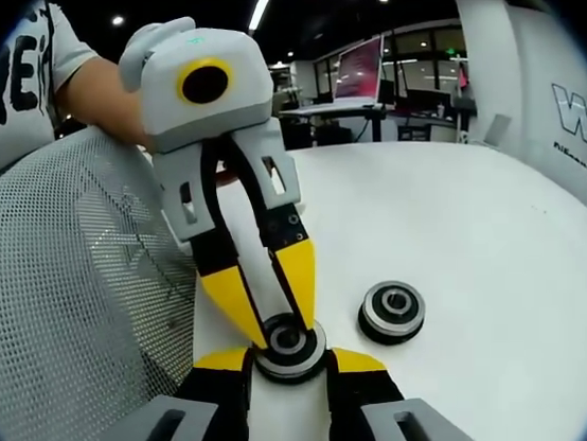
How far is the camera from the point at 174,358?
0.117 m

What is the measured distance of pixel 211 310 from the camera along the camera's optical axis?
0.155 m

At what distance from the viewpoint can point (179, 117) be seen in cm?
9.7

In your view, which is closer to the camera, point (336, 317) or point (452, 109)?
point (336, 317)

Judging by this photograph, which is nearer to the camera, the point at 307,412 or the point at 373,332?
the point at 307,412

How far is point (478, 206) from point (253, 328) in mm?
321

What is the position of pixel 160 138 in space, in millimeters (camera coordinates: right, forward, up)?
(-73, 104, 47)

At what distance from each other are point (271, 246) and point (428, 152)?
528 mm

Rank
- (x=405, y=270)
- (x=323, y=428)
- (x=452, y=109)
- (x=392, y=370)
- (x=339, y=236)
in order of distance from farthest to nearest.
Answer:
(x=452, y=109) → (x=339, y=236) → (x=405, y=270) → (x=392, y=370) → (x=323, y=428)

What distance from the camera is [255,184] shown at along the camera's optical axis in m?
0.128

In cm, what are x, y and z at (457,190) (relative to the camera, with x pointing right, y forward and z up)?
(25.5, 28.1, 5.2)

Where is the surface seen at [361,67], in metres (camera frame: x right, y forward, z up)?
(0.216, 0.569, 0.490)

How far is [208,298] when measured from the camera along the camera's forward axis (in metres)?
0.166

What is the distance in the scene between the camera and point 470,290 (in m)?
0.133

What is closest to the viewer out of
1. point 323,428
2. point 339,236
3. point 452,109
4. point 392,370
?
point 323,428

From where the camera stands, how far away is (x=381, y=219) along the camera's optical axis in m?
0.232

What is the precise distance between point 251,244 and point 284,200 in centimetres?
11.0

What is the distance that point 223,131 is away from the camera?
0.125 metres

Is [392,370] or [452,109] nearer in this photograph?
[392,370]

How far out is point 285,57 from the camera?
12.162 ft

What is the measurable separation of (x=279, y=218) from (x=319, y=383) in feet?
0.317

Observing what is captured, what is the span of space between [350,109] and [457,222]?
459 mm

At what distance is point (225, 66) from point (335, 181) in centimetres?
26.5
